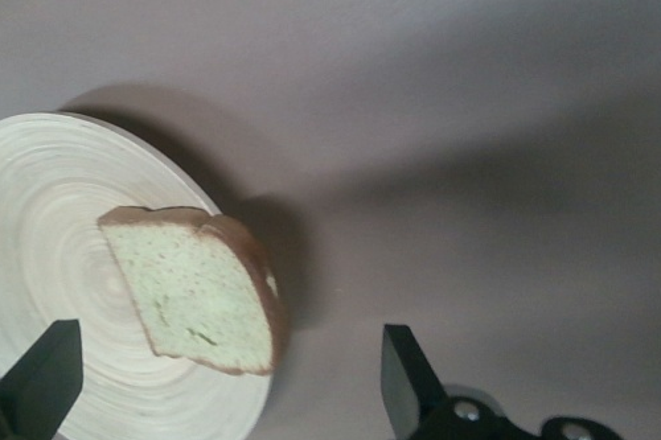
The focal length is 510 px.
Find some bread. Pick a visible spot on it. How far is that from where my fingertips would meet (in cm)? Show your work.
Where the fingertips would meet: pixel (236, 336), depth ~ 16.4 cm
Bread: pixel (201, 280), depth ~ 31.5 cm
Forward = object depth - fingertip depth = 31.5 - 16.4 = 15.1 cm
Right of the fingertips ~ -3.2 cm
Down from the fingertips ~ 2.1 cm
Straight-line distance = sqrt(forward**2 + right**2 + down**2) = sqrt(15.1**2 + (-3.2)**2 + 2.1**2) = 15.6 cm
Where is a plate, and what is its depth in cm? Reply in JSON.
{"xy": [31, 184], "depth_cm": 39.7}
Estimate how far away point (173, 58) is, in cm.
34.1
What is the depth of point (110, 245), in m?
0.37
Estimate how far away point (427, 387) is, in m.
0.12
